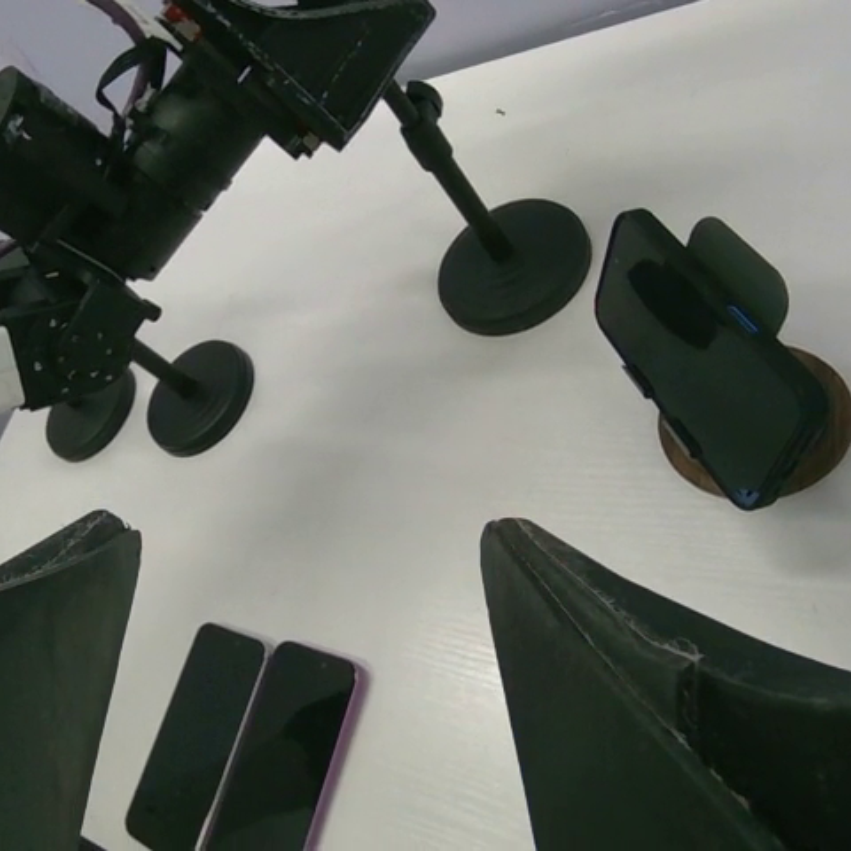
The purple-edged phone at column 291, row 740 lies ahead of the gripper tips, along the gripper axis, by 7.0 centimeters.
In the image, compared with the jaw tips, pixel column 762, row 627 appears lower.
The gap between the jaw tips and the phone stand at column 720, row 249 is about 27.2 centimeters.
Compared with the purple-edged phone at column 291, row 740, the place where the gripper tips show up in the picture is higher.
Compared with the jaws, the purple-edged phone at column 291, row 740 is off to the left.
